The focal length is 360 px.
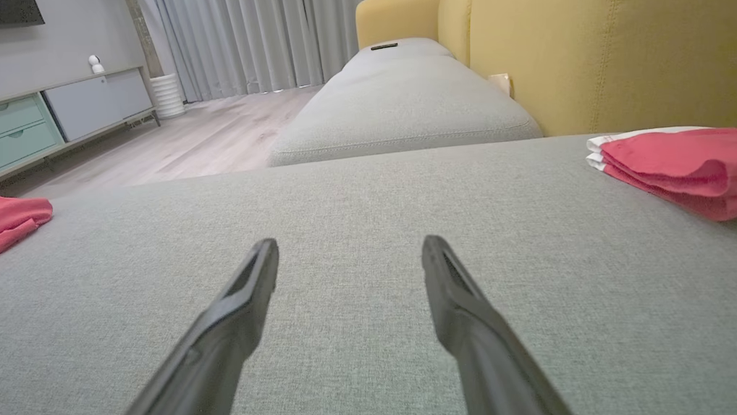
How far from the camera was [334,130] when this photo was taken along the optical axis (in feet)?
2.435

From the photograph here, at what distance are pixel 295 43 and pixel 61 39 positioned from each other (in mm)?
2019

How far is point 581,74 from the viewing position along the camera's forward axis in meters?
0.610

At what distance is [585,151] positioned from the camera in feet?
1.391

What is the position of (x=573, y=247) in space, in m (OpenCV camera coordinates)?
(0.147, 0.029, 0.262)

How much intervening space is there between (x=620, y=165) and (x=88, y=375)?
46.1 centimetres

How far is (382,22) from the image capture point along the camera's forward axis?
2.776 m

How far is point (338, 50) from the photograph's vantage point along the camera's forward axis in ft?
12.260

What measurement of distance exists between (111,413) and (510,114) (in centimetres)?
74.0

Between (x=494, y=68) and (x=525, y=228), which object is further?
(x=494, y=68)

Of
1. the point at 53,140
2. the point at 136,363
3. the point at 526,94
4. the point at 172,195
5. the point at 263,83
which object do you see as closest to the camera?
the point at 136,363

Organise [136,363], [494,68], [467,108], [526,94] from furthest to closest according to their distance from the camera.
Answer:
[494,68], [526,94], [467,108], [136,363]

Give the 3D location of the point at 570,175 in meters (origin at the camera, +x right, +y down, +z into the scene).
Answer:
(0.199, -0.031, 0.363)

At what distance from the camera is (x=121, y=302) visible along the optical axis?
0.263 m

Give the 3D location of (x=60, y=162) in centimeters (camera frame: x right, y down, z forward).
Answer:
(-218.6, -32.3, 235.7)

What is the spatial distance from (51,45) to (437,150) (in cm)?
325.3

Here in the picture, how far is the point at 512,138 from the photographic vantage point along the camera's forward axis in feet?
2.277

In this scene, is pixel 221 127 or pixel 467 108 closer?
pixel 467 108

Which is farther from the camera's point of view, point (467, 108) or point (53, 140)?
point (53, 140)

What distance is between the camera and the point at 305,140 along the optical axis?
0.734 metres

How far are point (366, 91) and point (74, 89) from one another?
2.286 meters

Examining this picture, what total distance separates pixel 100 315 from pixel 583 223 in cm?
38.0

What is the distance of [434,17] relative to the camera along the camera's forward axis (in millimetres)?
2687
